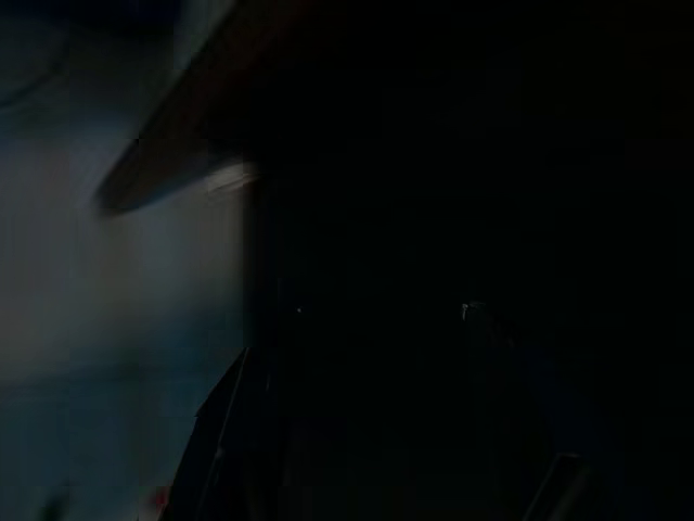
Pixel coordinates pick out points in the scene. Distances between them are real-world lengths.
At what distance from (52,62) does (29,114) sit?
115 mm

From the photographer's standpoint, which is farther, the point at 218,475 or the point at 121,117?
the point at 121,117

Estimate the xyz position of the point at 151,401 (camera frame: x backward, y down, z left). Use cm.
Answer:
(-83.6, 27.6, 37.2)

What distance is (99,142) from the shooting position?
0.91 m

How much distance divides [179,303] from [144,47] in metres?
0.51

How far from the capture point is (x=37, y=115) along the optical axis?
85.6 centimetres

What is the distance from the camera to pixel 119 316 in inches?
32.97

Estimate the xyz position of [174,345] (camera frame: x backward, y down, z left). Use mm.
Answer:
(-878, 179, 345)

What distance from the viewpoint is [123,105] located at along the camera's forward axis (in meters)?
0.91

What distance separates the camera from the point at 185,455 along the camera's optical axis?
0.264 feet

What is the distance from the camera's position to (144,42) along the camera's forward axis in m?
0.84

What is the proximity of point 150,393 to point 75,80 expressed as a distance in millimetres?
619

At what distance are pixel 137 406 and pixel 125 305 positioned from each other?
19.2 cm

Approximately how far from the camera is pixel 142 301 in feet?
2.86

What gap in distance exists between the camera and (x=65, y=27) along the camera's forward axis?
0.79 m

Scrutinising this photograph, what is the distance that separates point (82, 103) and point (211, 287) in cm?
44.9

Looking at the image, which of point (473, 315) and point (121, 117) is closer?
point (473, 315)

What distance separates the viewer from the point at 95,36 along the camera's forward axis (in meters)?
0.81

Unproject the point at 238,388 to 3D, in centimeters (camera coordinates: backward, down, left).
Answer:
(-9.1, 2.7, 2.2)

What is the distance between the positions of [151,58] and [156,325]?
52.6 cm

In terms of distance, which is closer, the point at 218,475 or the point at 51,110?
the point at 218,475
